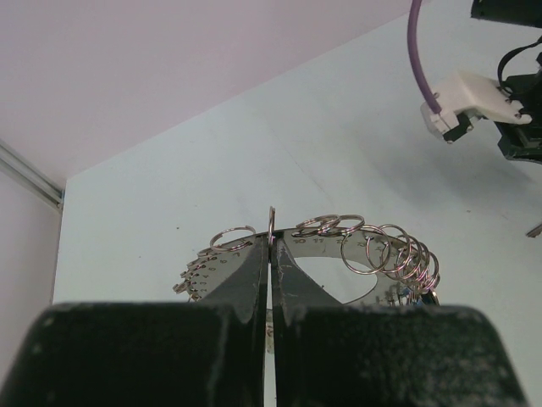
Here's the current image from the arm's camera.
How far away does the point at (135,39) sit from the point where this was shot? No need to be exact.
0.55 metres
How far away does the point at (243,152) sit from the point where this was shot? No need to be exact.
0.58 metres
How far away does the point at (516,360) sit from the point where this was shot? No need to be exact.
0.30 metres
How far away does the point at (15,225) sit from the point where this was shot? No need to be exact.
0.57 metres
